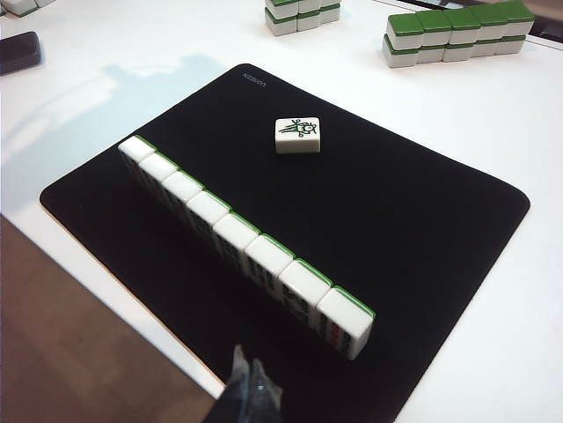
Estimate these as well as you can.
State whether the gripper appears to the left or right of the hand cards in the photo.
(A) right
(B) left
(A)
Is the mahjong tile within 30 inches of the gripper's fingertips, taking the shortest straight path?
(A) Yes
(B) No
(A)
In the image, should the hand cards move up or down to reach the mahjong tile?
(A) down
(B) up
(B)
